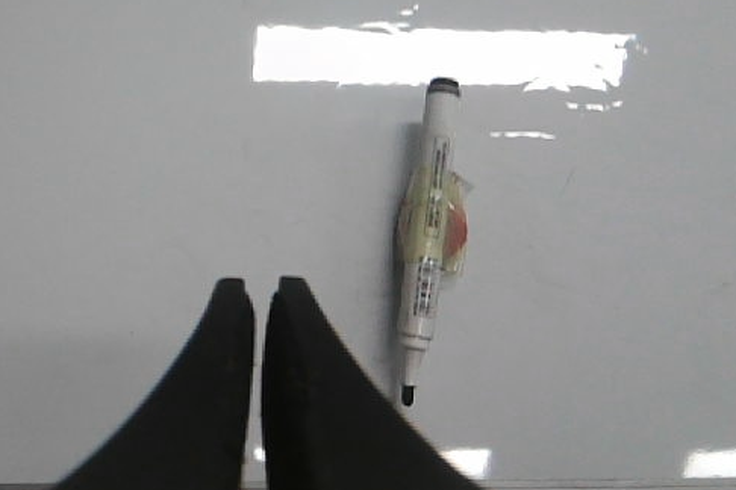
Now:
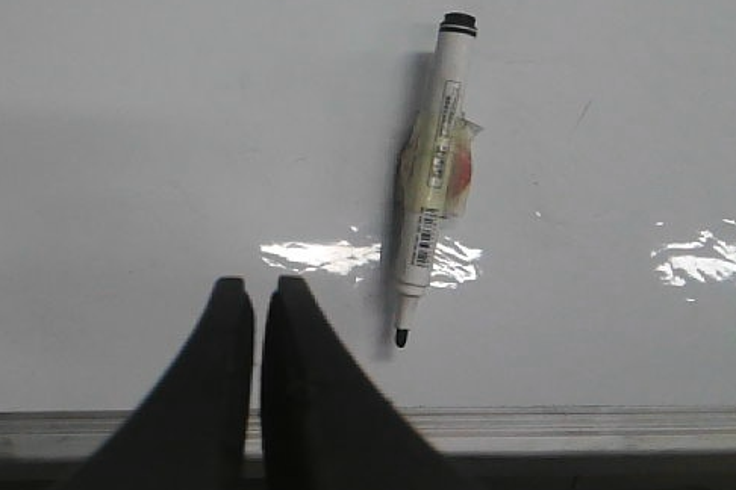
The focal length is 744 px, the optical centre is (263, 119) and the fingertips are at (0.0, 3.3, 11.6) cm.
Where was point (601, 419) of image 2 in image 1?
out of view
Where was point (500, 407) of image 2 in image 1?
[514, 480]
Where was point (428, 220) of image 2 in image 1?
[427, 269]
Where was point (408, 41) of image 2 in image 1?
[398, 113]
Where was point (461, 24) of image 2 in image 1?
[446, 85]
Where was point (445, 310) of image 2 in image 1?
[450, 367]
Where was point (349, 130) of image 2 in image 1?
[346, 194]
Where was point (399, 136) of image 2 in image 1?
[394, 199]
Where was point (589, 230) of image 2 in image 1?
[585, 291]
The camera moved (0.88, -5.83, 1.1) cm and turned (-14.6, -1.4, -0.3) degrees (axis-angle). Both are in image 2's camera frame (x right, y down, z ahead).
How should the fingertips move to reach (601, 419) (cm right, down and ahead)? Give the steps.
In image 1: out of view, so can't triangulate
Depth by eye ~ 32.2 cm
Right of the camera ~ 14.5 cm
Down from the camera ~ 12.8 cm
Offset = (right, down, depth) - fingertips = (14.5, 12.8, 32.2) - (0.0, 3.3, 11.6) = (14.5, 9.5, 20.6) cm
Between the fingers? no
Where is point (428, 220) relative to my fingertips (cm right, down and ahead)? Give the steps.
In image 1: (427, 269)
Lens distortion: small
Corrected for the turn = (427, 269) rotated by (14.6, 1.4, 0.3) degrees = (443, 79)
Parallax in y = 79 - 220 = -141 px
Pixels from centre = 79 - 119 = -40 px
Depth = (focal length * move down - pixels from centre * move ahead) / parallax = (744 * (-5.83) - (-40) * 1.1) / (-141) = (-4337.52 - (-44)) / (-141) = -4293.52 / (-141) = 30.5 cm
Right of the camera = (x - centre x) * depth / focal length = (428 - 263) * 30.5 / 744 = 6.8 cm
Down from the camera = (y - centre y) * depth / focal length = (220 - 119) * 30.5 / 744 = 4.1 cm
Offset = (right, down, depth) - fingertips = (6.8, 4.1, 30.5) - (0.0, 3.3, 11.6) = (6.8, 0.8, 18.9) cm
Between the fingers? no
